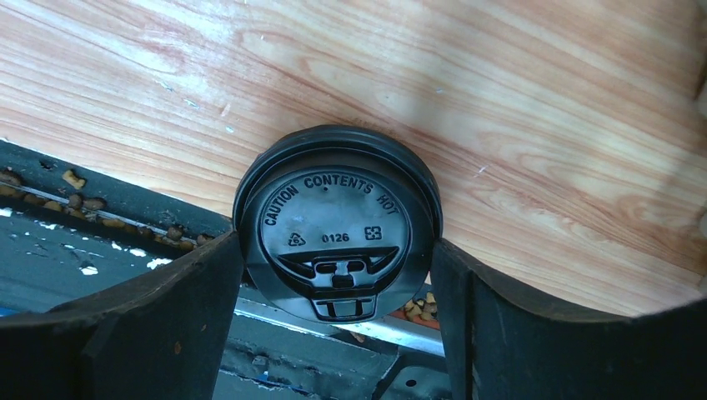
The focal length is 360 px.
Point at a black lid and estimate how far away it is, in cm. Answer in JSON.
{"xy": [337, 208], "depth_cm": 13.0}
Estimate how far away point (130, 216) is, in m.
0.178
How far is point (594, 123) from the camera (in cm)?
14.5
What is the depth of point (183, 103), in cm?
13.8
